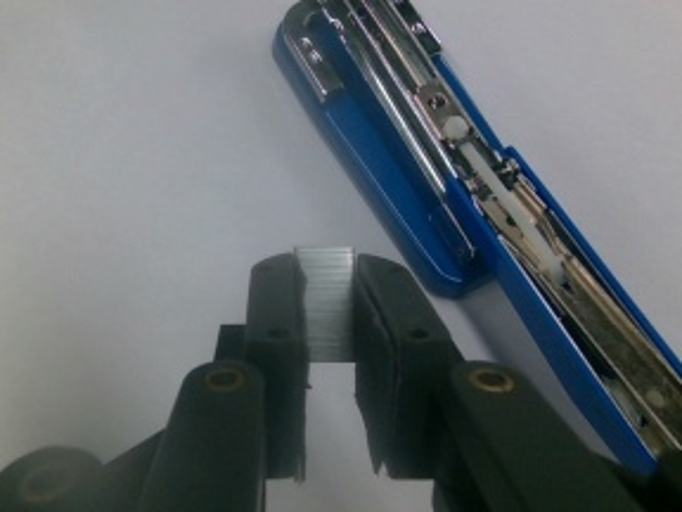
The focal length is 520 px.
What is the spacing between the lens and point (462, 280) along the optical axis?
178mm

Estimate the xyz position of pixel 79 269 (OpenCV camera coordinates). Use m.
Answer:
(-0.095, 0.005, 0.176)

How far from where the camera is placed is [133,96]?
8.06 inches

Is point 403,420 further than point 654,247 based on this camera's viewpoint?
No

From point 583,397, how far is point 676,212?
9.5 cm

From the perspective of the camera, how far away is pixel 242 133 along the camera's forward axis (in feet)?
0.664

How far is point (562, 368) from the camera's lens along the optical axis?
0.157 metres

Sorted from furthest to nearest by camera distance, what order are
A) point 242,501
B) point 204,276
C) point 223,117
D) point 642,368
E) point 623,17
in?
point 623,17 → point 223,117 → point 204,276 → point 642,368 → point 242,501

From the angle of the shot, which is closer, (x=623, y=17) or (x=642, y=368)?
(x=642, y=368)

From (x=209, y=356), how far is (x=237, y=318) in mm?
16

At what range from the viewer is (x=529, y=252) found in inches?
6.25

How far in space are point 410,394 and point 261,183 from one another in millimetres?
136

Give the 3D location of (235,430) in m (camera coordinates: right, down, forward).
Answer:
(-0.012, 0.020, 0.058)

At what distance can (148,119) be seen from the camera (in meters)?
0.201

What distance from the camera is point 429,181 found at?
0.589 ft

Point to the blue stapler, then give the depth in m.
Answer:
[491, 181], 0.167 m

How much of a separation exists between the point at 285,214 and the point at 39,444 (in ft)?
0.375

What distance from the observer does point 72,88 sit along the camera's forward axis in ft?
0.668
